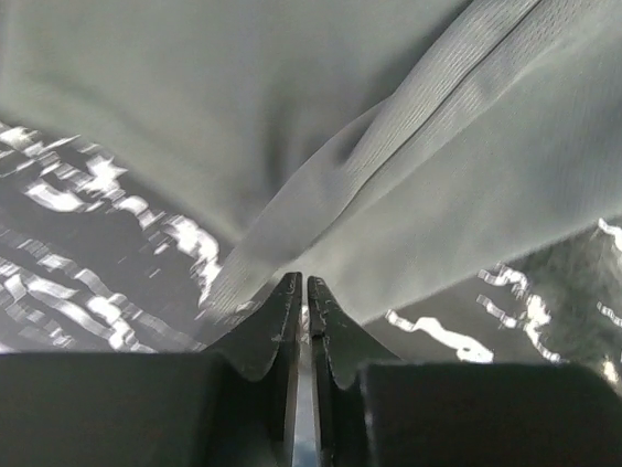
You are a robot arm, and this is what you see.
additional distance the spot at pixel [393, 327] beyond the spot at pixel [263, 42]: 8.1 centimeters.
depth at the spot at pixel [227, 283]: 18.8 centimeters.
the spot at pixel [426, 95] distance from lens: 12.6 centimeters.
